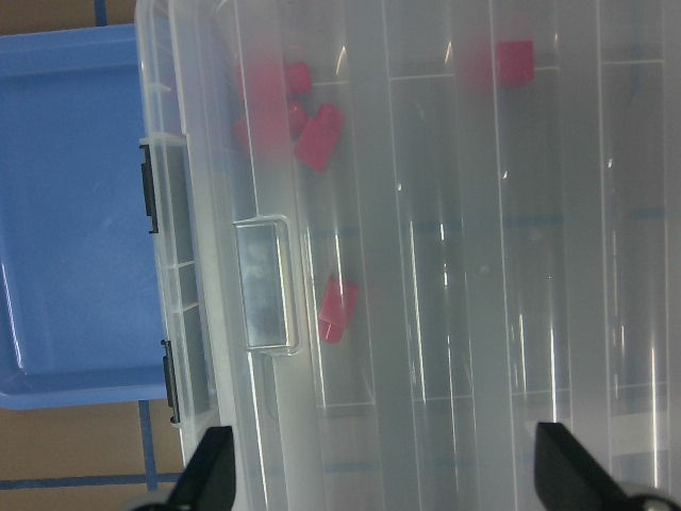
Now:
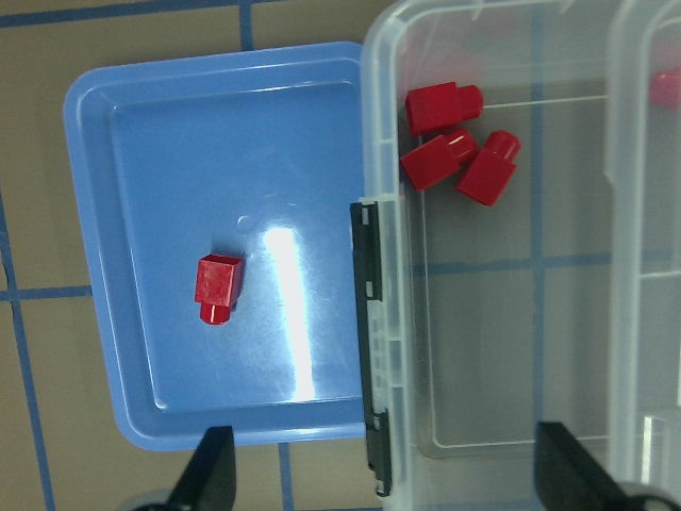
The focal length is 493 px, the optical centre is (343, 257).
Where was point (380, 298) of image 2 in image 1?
[157, 230]
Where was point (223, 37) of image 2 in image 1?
[78, 18]
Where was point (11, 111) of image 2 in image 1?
out of view
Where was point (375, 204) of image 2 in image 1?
[148, 143]
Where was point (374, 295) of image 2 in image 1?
[154, 229]
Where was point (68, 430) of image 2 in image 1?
out of view
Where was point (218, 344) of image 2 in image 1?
[78, 307]
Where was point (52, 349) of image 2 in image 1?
out of view
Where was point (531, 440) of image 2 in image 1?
[377, 397]
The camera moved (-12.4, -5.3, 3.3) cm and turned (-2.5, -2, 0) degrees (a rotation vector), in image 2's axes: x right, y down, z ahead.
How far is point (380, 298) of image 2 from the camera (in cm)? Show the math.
In image 1: (157, 230)
Lens distortion: small
Without the rotation = (157, 230) rotated by (2.5, 2, 0) degrees = (176, 209)
Disparity in x = 176 − 380 = -204 px
Pixels from centre = 176 − 343 = -167 px
Depth = (focal length × move right − pixels from centre × move ahead) / disparity = (493 × (-12.4) − (-167) × 3.3) / (-204) = (-6113.2 − (-551.1)) / (-204) = -5562.1 / (-204) = 27.3 cm
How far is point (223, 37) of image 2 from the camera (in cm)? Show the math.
In image 1: (78, 18)
Lens distortion: small
Without the rotation = (78, 18) rotated by (2.5, 2, 0) degrees = (94, -5)
Disparity in x = 94 − 223 = -129 px
Pixels from centre = 94 − 343 = -249 px
Depth = (focal length × move right − pixels from centre × move ahead) / disparity = (493 × (-12.4) − (-249) × 3.3) / (-129) = (-6113.2 − (-821.7)) / (-129) = -5291.5 / (-129) = 41.0 cm
